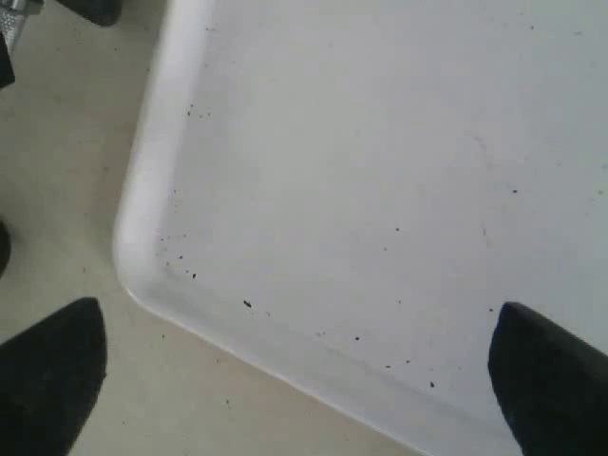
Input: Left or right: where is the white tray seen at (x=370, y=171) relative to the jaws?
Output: right
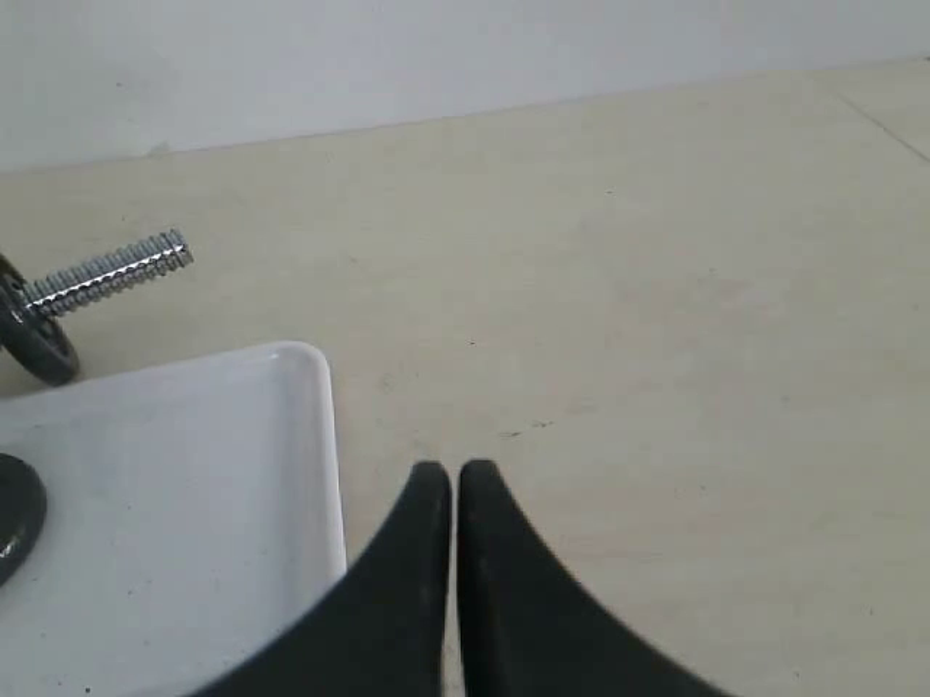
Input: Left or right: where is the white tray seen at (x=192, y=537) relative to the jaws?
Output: left
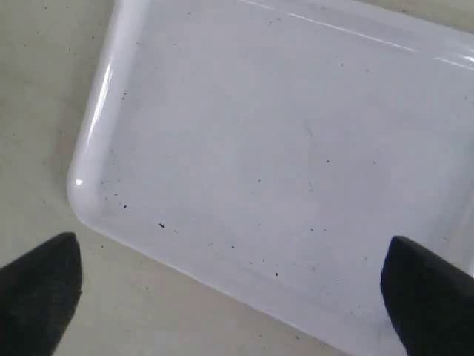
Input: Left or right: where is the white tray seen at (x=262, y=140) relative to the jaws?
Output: right
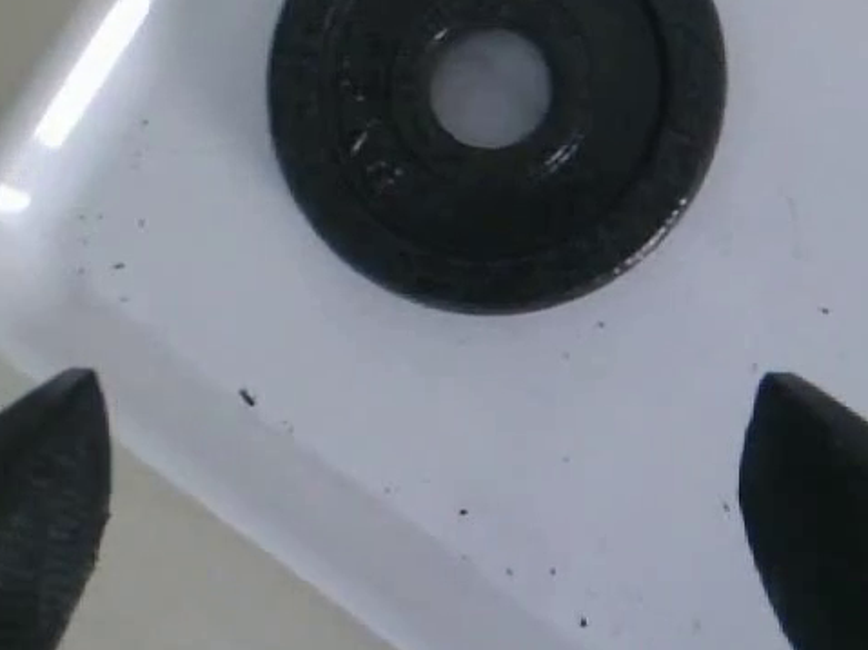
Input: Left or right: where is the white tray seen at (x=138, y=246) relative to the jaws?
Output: left
